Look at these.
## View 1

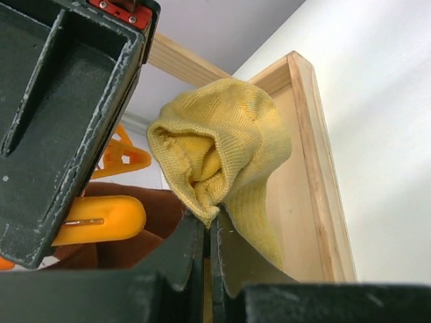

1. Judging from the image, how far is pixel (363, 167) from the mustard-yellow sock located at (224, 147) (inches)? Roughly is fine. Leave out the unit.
15
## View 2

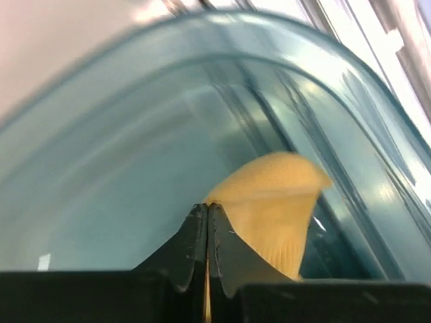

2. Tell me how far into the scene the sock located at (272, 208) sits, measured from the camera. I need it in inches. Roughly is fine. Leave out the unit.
7
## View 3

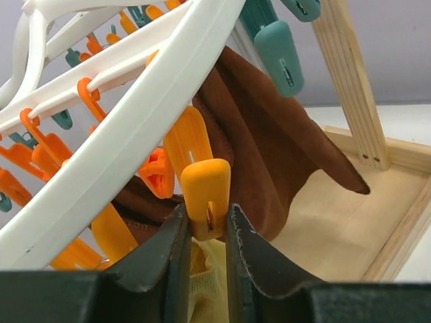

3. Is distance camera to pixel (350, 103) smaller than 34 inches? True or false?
true
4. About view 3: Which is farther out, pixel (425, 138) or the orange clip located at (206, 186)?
pixel (425, 138)
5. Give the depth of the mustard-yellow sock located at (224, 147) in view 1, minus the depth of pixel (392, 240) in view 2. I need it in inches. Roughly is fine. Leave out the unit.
-3
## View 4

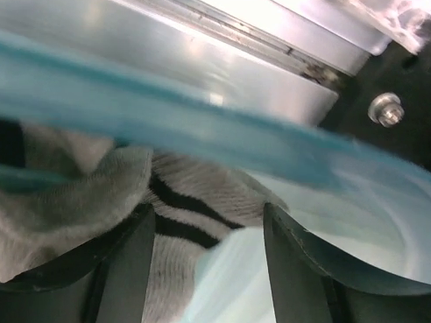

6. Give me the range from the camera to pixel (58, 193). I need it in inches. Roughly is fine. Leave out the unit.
5
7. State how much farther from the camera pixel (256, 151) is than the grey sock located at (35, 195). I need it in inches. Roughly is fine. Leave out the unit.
1
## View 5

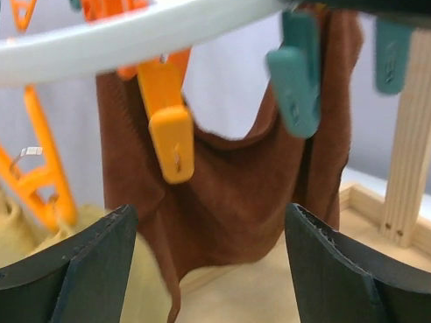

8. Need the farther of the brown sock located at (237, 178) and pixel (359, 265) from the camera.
brown sock located at (237, 178)
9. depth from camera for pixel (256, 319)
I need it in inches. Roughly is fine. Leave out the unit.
18
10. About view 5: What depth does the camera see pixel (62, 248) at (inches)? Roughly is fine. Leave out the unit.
4
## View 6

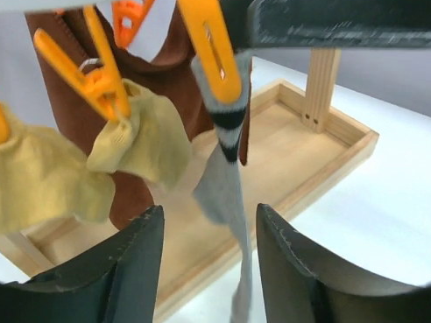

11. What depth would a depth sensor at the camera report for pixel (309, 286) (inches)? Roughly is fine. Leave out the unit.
3
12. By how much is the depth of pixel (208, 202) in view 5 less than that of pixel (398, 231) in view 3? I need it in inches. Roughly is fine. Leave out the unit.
5
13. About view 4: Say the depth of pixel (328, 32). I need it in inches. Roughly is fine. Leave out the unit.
5
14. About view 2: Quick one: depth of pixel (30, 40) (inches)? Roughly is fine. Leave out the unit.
7
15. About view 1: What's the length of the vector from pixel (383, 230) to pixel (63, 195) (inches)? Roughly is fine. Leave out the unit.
16
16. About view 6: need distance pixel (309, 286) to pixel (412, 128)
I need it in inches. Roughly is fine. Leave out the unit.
27
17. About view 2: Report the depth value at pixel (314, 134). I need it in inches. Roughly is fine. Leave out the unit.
8
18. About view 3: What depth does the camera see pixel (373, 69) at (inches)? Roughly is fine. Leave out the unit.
28
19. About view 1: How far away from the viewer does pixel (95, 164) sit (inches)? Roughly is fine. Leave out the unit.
5
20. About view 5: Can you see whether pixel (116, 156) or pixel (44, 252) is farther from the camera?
pixel (116, 156)
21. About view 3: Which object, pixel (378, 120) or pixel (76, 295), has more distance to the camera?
pixel (378, 120)
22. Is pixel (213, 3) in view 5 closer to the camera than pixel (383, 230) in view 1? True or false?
true
